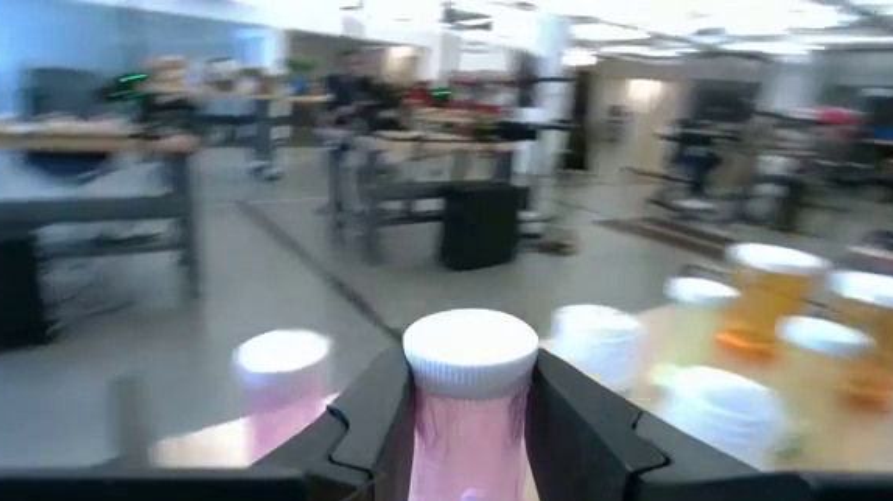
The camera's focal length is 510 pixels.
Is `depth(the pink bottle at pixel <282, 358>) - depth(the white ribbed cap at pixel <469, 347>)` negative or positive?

positive

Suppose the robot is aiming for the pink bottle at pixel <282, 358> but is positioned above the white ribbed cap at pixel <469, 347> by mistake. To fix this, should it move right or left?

left

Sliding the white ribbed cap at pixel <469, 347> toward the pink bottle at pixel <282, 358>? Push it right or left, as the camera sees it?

left

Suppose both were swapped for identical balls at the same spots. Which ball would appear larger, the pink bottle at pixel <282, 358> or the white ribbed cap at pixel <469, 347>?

the white ribbed cap

